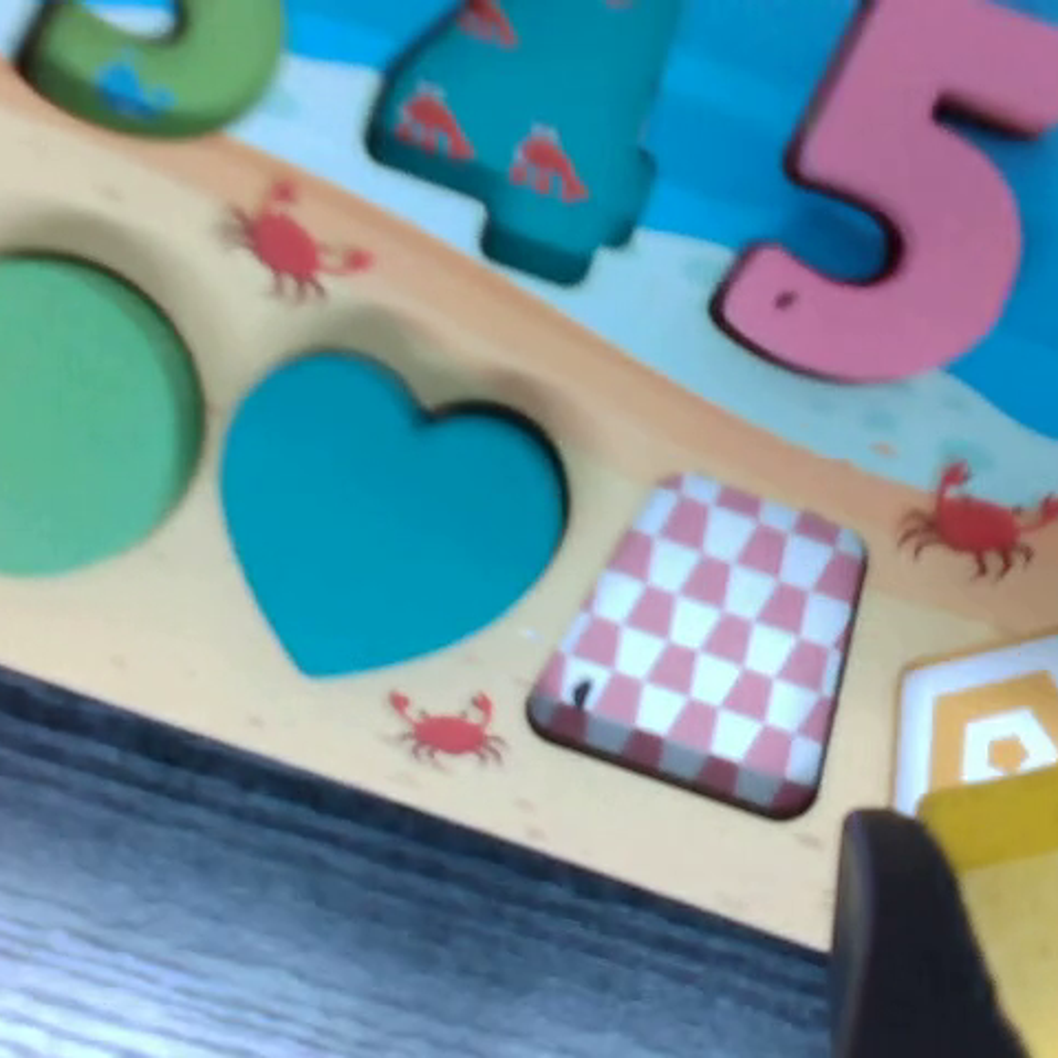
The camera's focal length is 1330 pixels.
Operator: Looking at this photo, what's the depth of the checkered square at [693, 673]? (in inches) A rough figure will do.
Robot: About 6in
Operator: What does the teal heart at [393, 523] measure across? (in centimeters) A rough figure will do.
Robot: About 3cm
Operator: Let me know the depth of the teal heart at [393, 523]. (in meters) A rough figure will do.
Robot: About 0.13m
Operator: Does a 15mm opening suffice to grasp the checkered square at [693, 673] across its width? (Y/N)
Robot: N
